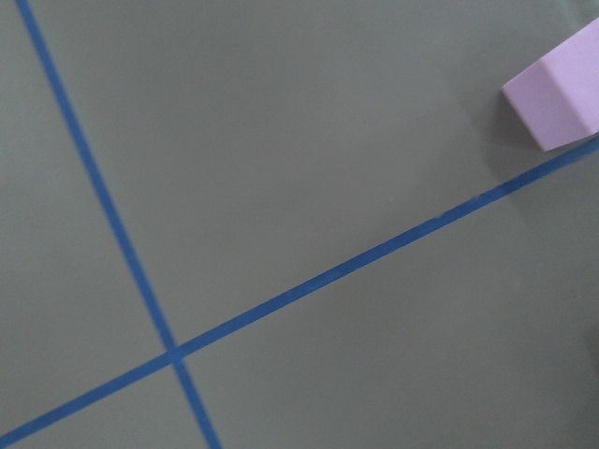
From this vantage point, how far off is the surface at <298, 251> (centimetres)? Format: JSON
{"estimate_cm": 35.0}
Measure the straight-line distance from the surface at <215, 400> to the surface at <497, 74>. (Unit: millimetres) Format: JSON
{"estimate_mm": 346}
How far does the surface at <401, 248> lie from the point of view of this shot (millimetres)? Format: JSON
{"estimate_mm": 348}
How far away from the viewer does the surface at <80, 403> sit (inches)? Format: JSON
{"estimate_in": 13.8}
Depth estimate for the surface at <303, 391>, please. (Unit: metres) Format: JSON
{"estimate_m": 0.348}
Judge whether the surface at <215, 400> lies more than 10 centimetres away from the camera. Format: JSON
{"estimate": true}
